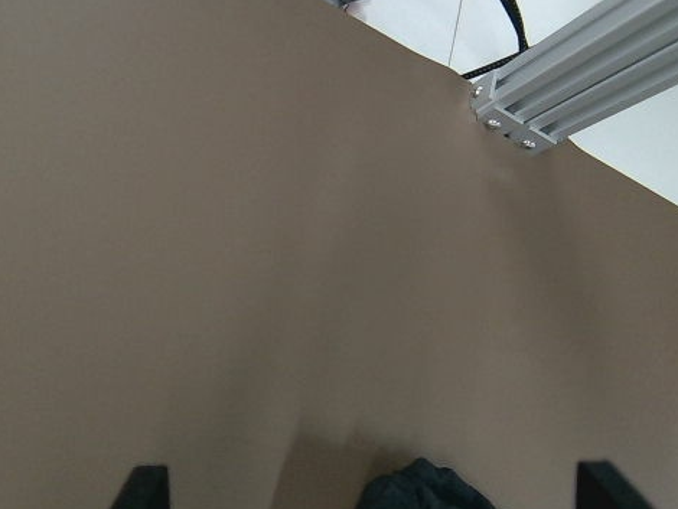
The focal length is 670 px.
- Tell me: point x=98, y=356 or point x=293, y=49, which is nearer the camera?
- point x=98, y=356
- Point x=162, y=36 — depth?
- 35.0 cm
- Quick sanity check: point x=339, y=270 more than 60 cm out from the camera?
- nope
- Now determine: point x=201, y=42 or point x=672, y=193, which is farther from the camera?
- point x=672, y=193
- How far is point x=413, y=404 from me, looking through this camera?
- 38.0 cm
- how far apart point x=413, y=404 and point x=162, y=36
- 24.3 cm
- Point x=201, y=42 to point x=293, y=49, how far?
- 5.6 cm
